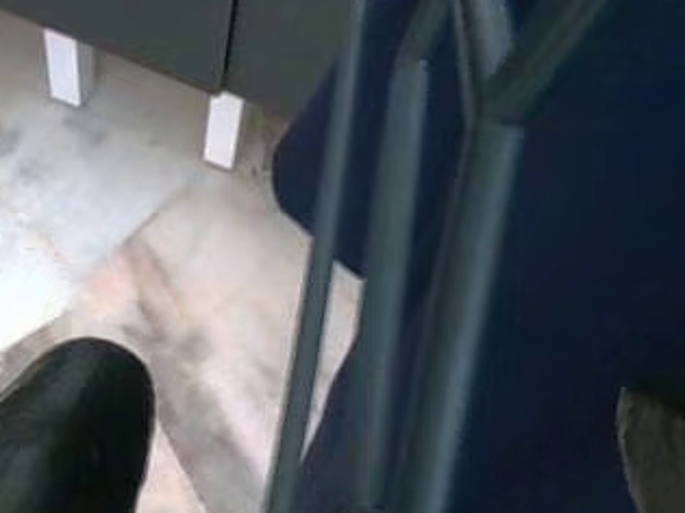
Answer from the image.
* **more distant of point (96, 320) / point (129, 90):** point (129, 90)
* **distance camera to point (183, 198) (cm):** 97.7
* **depth to point (623, 407) (cm):** 10.2
* **estimated depth of point (5, 453) (cm):** 7.0
* **point-to-point distance point (623, 407)–point (46, 103) (cm):** 99.7
* **point (494, 159) depth estimate (cm):** 9.6
* **point (46, 103) observed depth (cm):** 101.0
